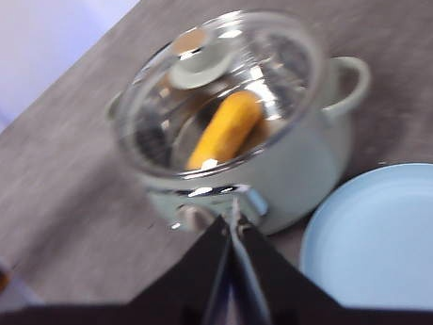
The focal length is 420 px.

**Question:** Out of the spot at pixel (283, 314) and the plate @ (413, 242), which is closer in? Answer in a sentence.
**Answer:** The spot at pixel (283, 314) is the nearer one.

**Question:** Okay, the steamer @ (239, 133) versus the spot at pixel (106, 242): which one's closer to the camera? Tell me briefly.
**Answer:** Looks like the steamer @ (239, 133).

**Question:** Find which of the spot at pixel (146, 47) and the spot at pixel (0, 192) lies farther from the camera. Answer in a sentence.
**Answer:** The spot at pixel (146, 47) is farther.

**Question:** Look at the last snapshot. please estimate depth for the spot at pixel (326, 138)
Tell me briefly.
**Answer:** About 39.4 cm.

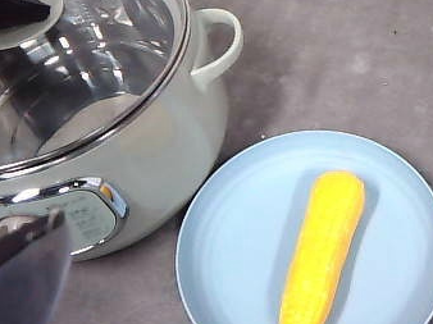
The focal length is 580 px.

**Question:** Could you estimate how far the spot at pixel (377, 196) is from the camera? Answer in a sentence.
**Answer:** It's about 45.2 cm away.

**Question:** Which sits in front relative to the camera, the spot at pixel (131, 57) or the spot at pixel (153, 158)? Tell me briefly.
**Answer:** Should be the spot at pixel (153, 158).

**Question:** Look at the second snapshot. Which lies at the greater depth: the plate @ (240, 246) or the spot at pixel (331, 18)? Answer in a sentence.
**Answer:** The spot at pixel (331, 18), it's more distant.

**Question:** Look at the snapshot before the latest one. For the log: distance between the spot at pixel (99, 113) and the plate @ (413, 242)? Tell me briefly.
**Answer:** roughly 55.7 cm

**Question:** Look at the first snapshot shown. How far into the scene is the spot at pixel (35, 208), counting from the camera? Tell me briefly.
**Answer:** Close to 65.8 cm.

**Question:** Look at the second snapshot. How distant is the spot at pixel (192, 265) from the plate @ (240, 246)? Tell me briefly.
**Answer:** Somewhere around 3.9 cm.

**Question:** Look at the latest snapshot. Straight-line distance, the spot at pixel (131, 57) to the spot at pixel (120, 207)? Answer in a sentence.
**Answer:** I'd say 18.6 cm.

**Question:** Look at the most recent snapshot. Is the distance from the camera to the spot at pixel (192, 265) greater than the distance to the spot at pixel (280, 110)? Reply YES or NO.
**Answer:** NO.

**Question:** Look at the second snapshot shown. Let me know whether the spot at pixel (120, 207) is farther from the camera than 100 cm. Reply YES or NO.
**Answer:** NO.

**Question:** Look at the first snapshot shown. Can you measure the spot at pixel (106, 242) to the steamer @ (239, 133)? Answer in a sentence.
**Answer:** The distance is about 22.8 cm.

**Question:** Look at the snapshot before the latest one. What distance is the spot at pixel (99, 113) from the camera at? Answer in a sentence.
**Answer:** The camera is 75.5 cm from the spot at pixel (99, 113).

